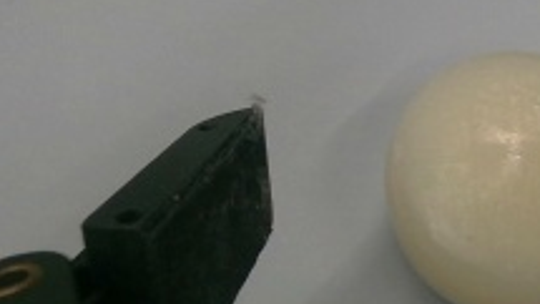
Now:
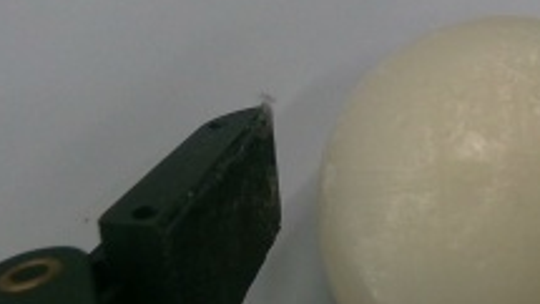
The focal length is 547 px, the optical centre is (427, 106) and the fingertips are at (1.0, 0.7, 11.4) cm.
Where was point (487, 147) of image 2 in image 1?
[504, 134]
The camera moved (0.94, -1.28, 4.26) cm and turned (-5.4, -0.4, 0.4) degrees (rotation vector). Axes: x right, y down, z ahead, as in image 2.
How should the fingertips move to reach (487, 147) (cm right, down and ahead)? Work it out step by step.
In image 1: (504, 134)
Lens distortion: small
Without the rotation = (504, 134) rotated by (5.4, 0.4, -0.4) degrees = (508, 82)
Shift in y = 82 - 147 = -65 px
Pixels from centre = 82 - 106 = -24 px
Depth = (focal length * move down - pixels from centre * move ahead) / shift = (547 * (-1.28) - (-24) * 4.26) / (-65) = (-700.16 - (-102.24)) / (-65) = -597.92 / (-65) = 9.2 cm
Right of the camera = (x - centre x) * depth / focal length = (487 - 427) * 9.2 / 547 = 1.0 cm
Down from the camera = (y - centre y) * depth / focal length = (147 - 106) * 9.2 / 547 = 0.7 cm
From the fingertips = (right, down, depth) - fingertips = (1.0, 0.7, 9.2) - (1.0, 0.7, 11.4) = (0.0, 0.0, -2.2) cm
Would the fingertips close on that exact spot? yes
